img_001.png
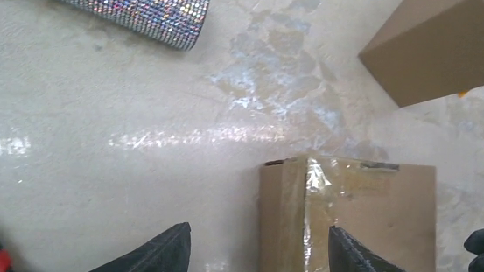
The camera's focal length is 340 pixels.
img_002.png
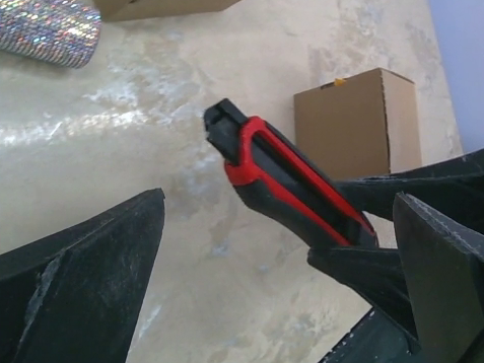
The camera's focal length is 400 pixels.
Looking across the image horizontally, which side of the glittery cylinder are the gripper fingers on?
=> right
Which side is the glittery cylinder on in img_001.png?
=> left
